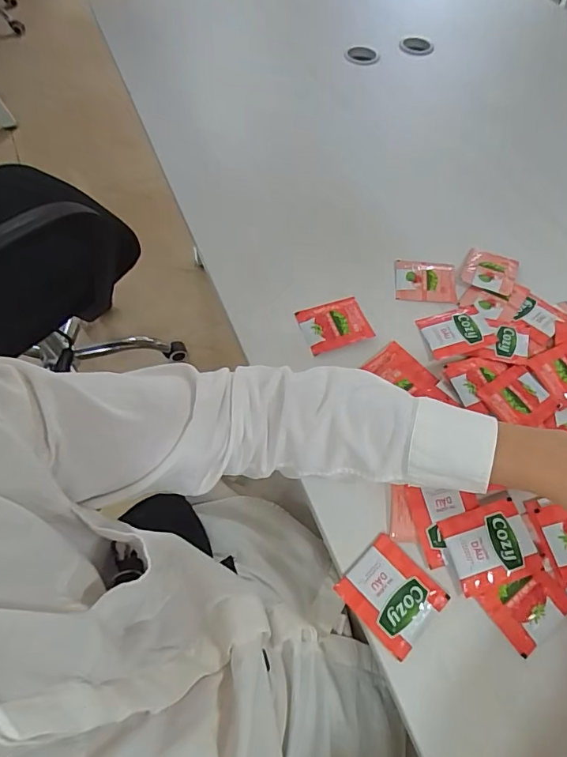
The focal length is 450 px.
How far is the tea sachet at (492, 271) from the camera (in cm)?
56.8
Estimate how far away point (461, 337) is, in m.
0.515
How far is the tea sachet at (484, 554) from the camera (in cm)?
39.4
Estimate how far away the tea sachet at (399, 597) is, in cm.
37.6
